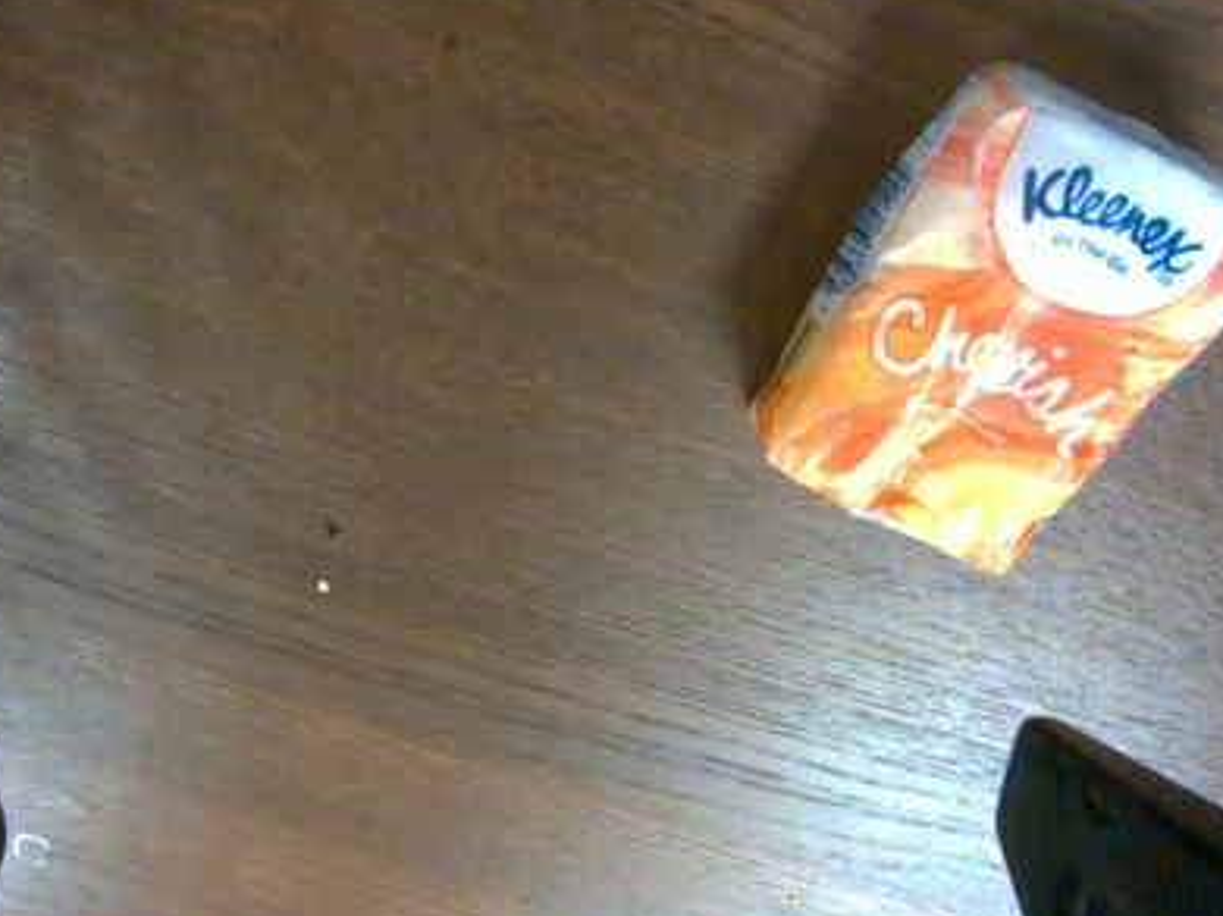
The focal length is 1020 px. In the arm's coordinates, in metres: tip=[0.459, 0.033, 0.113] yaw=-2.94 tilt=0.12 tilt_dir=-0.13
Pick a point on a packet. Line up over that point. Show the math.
Packet: pixel (1058, 249)
Spot straight below the gripper: (570, 350)
Error right in the image ≈ 0.077 m
Error up in the image ≈ 0.031 m
Image right, in the arm's axes = (cos(yaw), sin(yaw)) = (cos(-2.94), sin(-2.94)) = (-0.980, -0.200)
Image up, in the arm's axes = (-sin(yaw), cos(yaw)) = (0.200, -0.980)
Move = error right · image right + error up · image up = 0.077 · (-0.980, -0.200) + 0.031 · (0.200, -0.980) = (-0.069, -0.046) m
Goal = tip + move = (0.459, 0.033) + (-0.069, -0.046) = (0.390, -0.013) m
Distance to move = √((-0.069)² + (-0.046)²) = 0.083 m
Already lined up (within 0.02 m)? 0.083 ≥ 0.02, so no
